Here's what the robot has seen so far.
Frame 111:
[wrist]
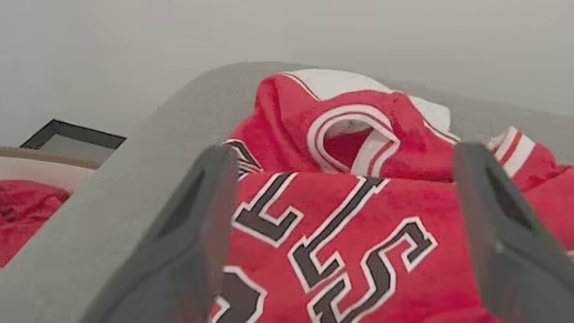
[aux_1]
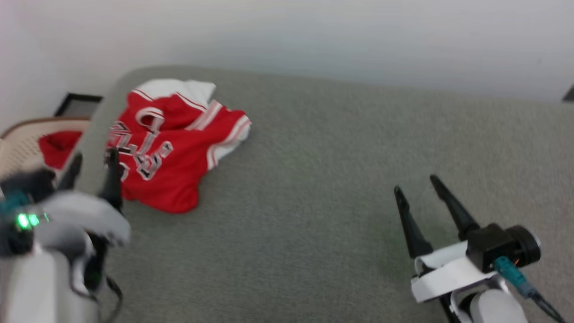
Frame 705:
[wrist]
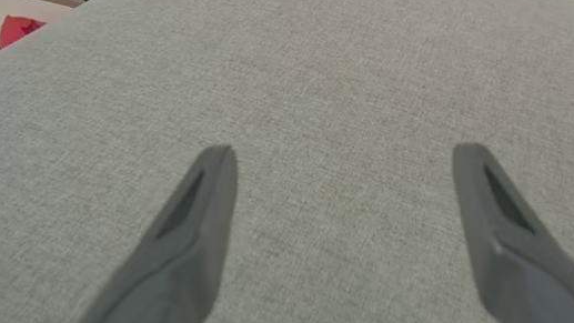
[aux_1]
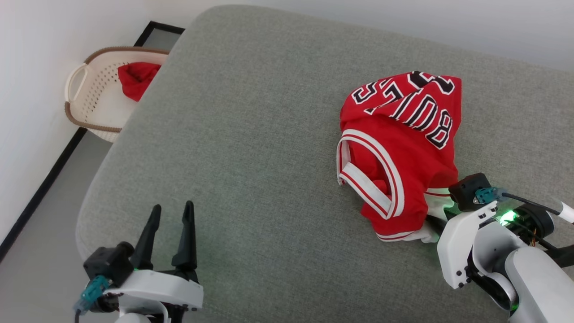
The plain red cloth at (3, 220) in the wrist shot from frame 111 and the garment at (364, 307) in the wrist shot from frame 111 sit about 53 centimetres from each other.
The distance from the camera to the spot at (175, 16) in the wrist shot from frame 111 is 70 centimetres.
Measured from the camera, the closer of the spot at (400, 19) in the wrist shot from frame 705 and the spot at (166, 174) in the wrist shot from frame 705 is the spot at (166, 174) in the wrist shot from frame 705.
